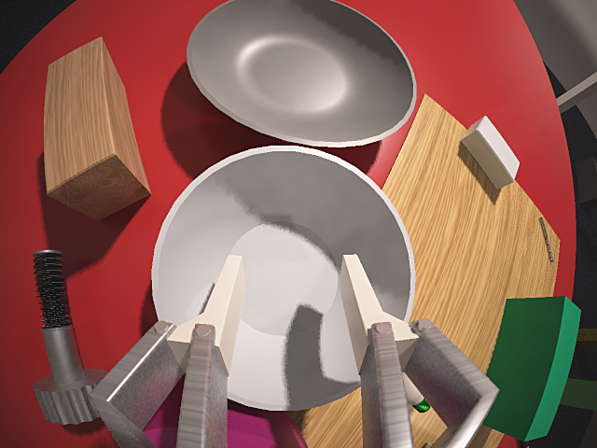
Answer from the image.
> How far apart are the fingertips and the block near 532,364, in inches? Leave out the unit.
7.7
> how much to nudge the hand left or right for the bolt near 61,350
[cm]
left by 11.7
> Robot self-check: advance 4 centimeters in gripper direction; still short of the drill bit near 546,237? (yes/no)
Yes.
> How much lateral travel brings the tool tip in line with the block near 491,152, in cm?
right by 17.2
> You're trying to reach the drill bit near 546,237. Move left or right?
right
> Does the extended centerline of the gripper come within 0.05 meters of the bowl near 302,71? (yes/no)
No.
